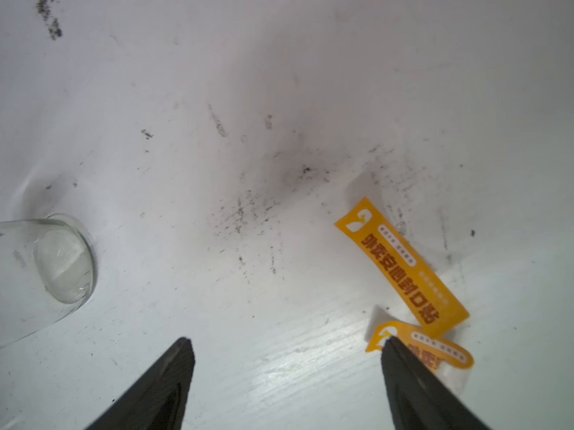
| the orange label seen at 439,312 width estimate | 0.8 in |
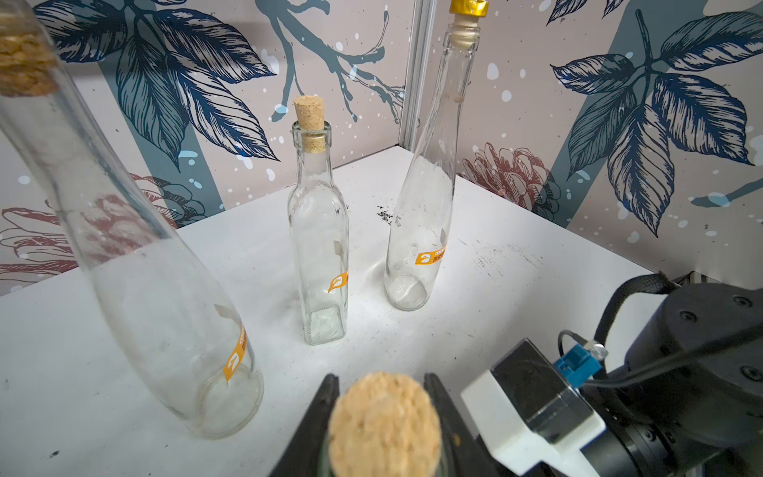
| the small corked bottle seen at 319,222 width estimate | 2.0 in |
